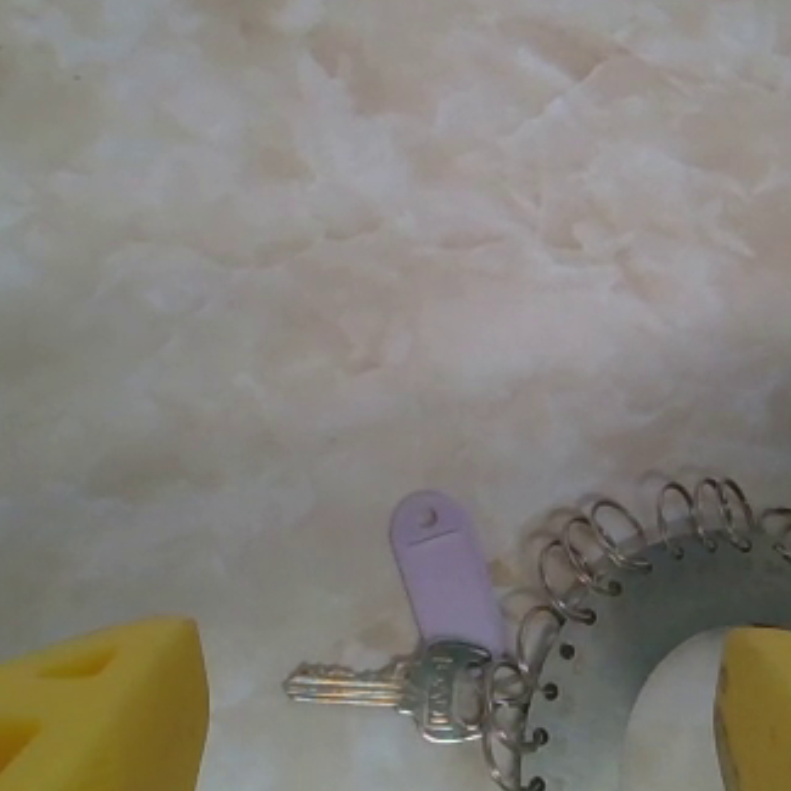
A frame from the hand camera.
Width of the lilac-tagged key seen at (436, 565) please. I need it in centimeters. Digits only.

2.3

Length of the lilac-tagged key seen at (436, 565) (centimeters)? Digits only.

4.1

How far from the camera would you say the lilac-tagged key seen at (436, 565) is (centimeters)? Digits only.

26.0

